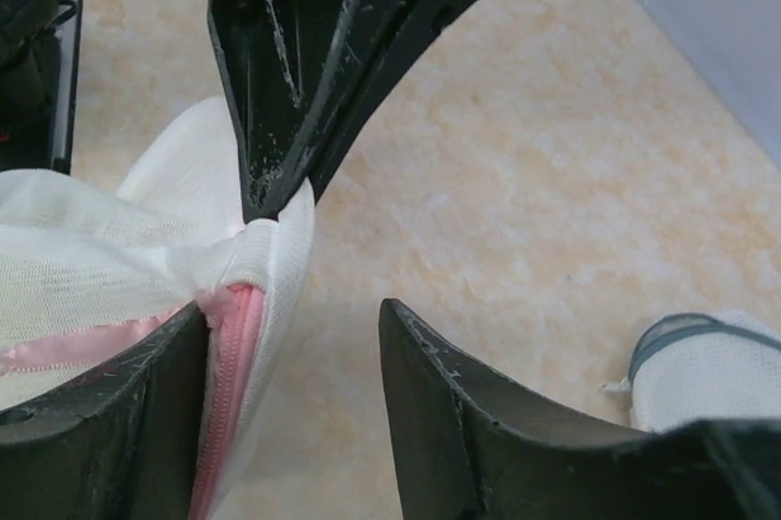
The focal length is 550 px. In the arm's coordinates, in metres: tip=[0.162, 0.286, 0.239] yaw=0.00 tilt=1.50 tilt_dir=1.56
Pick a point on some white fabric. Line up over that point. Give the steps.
White fabric: at (718, 376)
Spot straight below the gripper: (296, 313)
Offset right in the picture ≈ 0.325 m
Offset up in the picture ≈ 0.075 m (measured parallel to the ground, though from here the point appears below the landing spot)
Picture right, in the arm's axes = (cos(yaw), sin(yaw)) = (cos(0.00), sin(0.00)) = (1.000, 0.000)
Picture up, in the arm's axes = (-sin(yaw), cos(yaw)) = (0.000, 1.000)
Move = offset right * picture right + offset up * picture up = 0.325 * (1.000, 0.000) + 0.075 * (0.000, 1.000) = (0.325, 0.075) m
Goal = tip + move = (0.162, 0.286) + (0.325, 0.075) = (0.487, 0.361) m
Length of the move = sqrt(0.325^2 + 0.075^2) = 0.334 m
Lined up before moving (within 0.02 m)? 0.334 >= 0.02, so no
